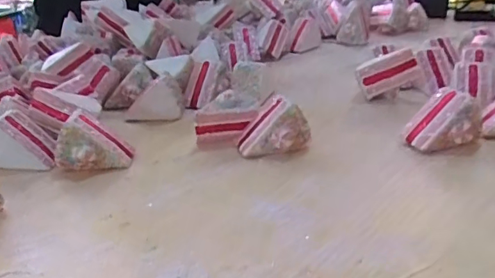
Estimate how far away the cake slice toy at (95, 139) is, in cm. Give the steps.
Endpoints: (54, 152), (134, 151)
Physical size ~ 9.7 cm
Apparent size = sqrt((134 - 54)**2 + (152 - 151)**2) = 80 px
Focal length ~ 490 px
Distance = focal length * physical size / apparent size = 490 * 9.7 / 80 = 59.4 cm
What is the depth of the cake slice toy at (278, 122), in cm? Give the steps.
Endpoints: (240, 137), (310, 137)
Physical size ~ 8.8 cm
Apparent size = 310 - 240 = 70 px
Distance = focal length * physical size / apparent size = 490 * 8.8 / 70 = 61.6 cm
